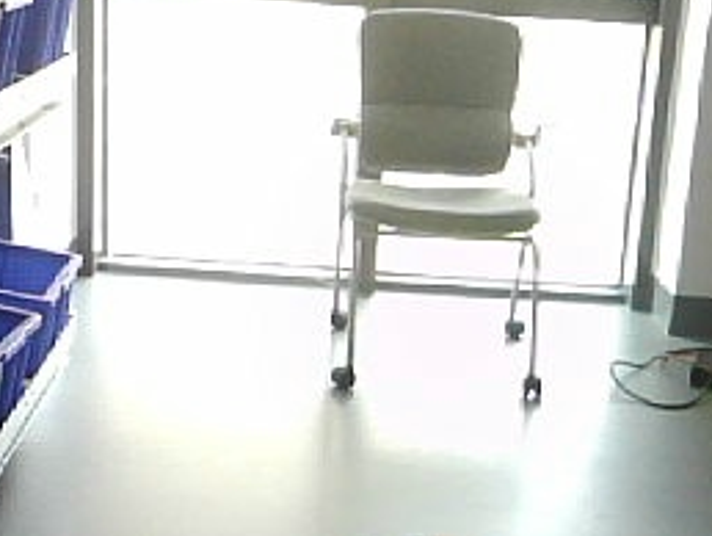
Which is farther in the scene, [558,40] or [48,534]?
[558,40]

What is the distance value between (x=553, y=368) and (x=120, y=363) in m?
1.079

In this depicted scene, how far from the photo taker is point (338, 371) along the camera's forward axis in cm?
323.1

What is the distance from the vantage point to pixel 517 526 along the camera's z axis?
2.491m

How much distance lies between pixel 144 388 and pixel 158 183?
1145 millimetres

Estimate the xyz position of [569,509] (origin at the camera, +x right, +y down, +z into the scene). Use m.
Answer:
(0.409, 0.462, 2.577)

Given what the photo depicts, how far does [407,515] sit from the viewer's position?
98.50 inches

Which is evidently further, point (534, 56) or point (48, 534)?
point (534, 56)

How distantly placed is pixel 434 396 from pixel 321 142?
1.165m

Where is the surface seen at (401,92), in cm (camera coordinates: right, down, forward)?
(11.7, -44.8, 347.7)

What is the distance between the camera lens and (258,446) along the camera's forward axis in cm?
279.7

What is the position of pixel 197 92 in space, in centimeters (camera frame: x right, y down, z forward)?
(-46.8, -51.9, 404.7)

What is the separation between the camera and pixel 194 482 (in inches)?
102.13

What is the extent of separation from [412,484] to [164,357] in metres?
0.907

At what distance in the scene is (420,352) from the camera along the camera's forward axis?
3499 millimetres

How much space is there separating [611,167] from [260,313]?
3.773 ft

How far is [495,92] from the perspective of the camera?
136.84 inches

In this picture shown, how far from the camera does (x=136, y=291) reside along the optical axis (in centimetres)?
392.9

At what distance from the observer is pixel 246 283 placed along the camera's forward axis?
4.081 metres

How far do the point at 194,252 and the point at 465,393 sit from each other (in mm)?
1271
